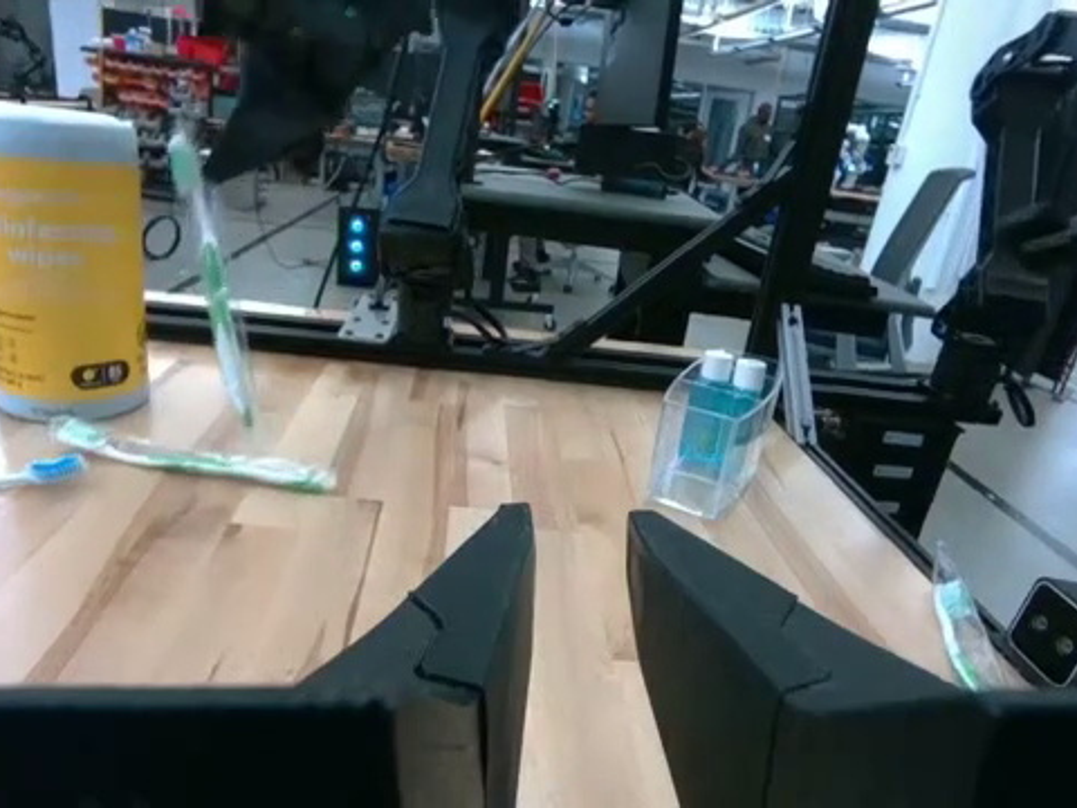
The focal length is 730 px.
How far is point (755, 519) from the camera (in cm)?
47.6
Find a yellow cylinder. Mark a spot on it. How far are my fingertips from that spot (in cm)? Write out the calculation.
Where the fingertips would meet: pixel (583, 537), depth ≈ 11.0 cm
Yellow cylinder: pixel (52, 250), depth ≈ 43.1 cm
Ahead = object depth - fingertip depth = 43.1 - 11.0 = 32.1 cm
Right of the fingertips ≈ -28.7 cm
Down from the fingertips ≈ -11.5 cm
Distance = √(ahead² + right² + down²) = √(32.1² + (-28.7)² + (-11.5)²) = 44.6 cm
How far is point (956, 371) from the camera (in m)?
0.79
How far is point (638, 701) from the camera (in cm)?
30.6
